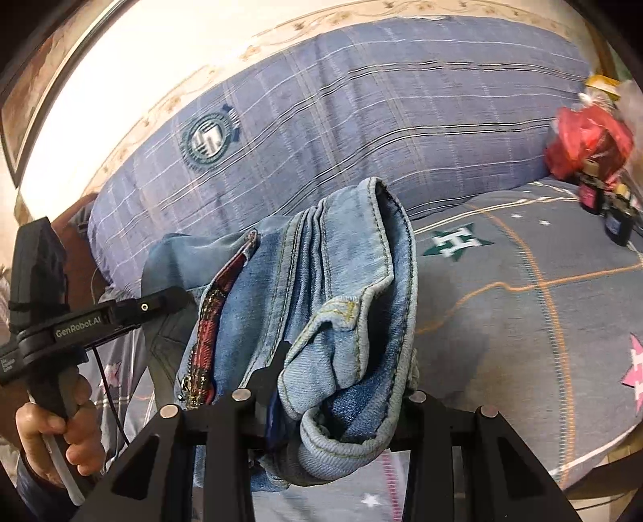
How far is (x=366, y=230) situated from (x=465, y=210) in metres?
0.39

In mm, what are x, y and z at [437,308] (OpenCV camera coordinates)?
(131, 31, 268)

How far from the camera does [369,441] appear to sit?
2.59 inches

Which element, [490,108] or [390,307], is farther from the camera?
[490,108]

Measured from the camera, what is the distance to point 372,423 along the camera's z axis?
2.78 inches

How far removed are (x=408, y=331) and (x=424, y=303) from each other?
0.705ft

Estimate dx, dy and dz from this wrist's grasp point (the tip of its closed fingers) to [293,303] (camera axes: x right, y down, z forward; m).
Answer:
(-0.019, -0.024, 0.008)

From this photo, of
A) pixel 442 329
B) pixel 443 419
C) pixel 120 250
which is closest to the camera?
pixel 443 419

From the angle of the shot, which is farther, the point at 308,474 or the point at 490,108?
the point at 490,108

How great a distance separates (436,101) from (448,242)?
0.30m

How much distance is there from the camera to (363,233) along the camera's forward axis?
11.4cm

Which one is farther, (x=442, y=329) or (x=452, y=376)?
(x=442, y=329)

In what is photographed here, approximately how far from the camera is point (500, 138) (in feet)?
1.20

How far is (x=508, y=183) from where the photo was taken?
415 mm

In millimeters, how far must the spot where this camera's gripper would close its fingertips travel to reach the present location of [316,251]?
54

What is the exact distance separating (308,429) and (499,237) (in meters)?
0.37

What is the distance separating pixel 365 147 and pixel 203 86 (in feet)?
1.92

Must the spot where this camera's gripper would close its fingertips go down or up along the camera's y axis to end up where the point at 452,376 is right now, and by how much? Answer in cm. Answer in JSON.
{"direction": "down", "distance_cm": 5.5}

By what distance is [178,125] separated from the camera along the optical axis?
418 millimetres

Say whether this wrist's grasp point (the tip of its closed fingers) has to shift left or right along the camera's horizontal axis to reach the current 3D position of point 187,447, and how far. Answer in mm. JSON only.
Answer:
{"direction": "left", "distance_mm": 49}

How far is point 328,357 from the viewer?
80mm

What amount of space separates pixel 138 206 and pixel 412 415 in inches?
27.83

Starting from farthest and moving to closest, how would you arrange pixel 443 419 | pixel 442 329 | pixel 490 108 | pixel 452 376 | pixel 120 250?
pixel 120 250, pixel 490 108, pixel 442 329, pixel 452 376, pixel 443 419

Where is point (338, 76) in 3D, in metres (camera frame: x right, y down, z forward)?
(0.026, -0.405, 0.362)

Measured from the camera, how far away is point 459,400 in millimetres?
185

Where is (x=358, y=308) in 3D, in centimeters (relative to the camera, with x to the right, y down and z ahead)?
(1.1, 0.9, 8.4)

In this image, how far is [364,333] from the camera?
0.08 m
